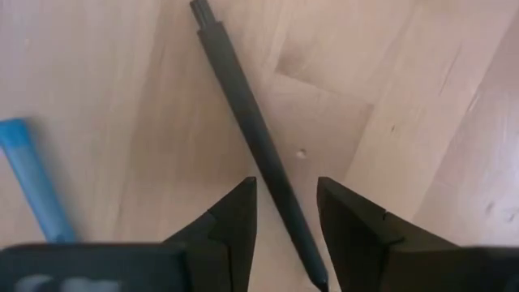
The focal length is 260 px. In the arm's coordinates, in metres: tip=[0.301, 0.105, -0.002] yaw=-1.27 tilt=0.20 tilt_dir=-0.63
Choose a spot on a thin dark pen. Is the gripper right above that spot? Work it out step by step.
Thin dark pen: at (250, 142)
Where the gripper would land: (282, 185)
Error right in the image ≈ -0.014 m
Error up in the image ≈ 0.020 m
Image right, in the arm's axes = (cos(yaw), sin(yaw)) = (cos(-1.27), sin(-1.27)) = (0.296, -0.955)
Image up, in the arm's axes = (-sin(yaw), cos(yaw)) = (0.955, 0.296)
Move = error right × image right + error up × image up = -0.014 × (0.296, -0.955) + 0.020 × (0.955, 0.296) = (0.015, 0.019) m
Goal = tip + move = (0.301, 0.105) + (0.015, 0.019) = (0.316, 0.124) m
Distance to move = √(0.015² + 0.019²) = 0.024 m
Lined up (within 0.02 m)? 0.024 ≥ 0.02, so no
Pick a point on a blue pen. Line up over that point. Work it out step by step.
Blue pen: at (31, 181)
Where the gripper would land: (282, 185)
Error right in the image ≈ -0.096 m
Error up in the image ≈ 0.008 m
Image right, in the arm's axes = (cos(yaw), sin(yaw)) = (cos(-1.27), sin(-1.27)) = (0.296, -0.955)
Image up, in the arm's axes = (-sin(yaw), cos(yaw)) = (0.955, 0.296)
Move = error right × image right + error up × image up = -0.096 × (0.296, -0.955) + 0.008 × (0.955, 0.296) = (-0.021, 0.094) m
Goal = tip + move = (0.301, 0.105) + (-0.021, 0.094) = (0.280, 0.199) m
Distance to move = √((-0.021)² + 0.094²) = 0.096 m
Lined up already (within 0.02 m)? 0.096 ≥ 0.02, so no
